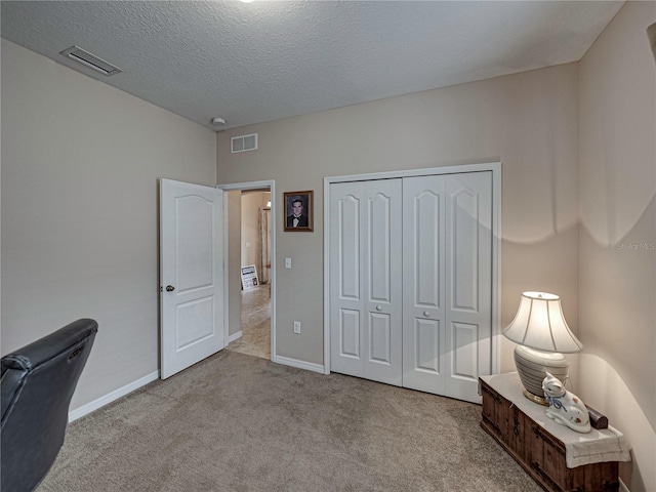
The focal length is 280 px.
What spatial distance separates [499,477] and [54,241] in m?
3.38

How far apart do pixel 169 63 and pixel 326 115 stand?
1421mm

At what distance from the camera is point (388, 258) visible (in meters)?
2.69

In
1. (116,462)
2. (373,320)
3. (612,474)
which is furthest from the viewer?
(373,320)

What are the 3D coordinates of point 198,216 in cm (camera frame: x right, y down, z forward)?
(-145, -33, 319)

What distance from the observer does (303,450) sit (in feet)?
6.23

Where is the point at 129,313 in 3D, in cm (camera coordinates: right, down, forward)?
(-184, 62, 264)

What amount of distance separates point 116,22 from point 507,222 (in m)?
3.03

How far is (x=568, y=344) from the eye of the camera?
1.68 metres

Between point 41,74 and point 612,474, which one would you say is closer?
point 612,474

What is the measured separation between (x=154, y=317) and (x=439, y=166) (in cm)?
309

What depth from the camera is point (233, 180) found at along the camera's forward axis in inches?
136

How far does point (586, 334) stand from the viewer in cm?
203

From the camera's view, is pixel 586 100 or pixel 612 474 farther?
pixel 586 100

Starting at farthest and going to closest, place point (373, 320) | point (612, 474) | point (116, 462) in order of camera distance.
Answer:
point (373, 320), point (116, 462), point (612, 474)

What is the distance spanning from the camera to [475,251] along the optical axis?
239 cm

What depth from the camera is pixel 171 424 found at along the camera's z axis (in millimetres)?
2148

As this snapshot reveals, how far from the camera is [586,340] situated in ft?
6.66

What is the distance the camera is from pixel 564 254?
216cm

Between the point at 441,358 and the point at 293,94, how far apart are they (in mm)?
2735

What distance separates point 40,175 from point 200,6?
5.39 feet

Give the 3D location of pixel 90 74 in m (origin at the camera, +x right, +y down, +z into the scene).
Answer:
(-1.90, -1.37, 2.28)

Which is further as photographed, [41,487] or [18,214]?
[18,214]
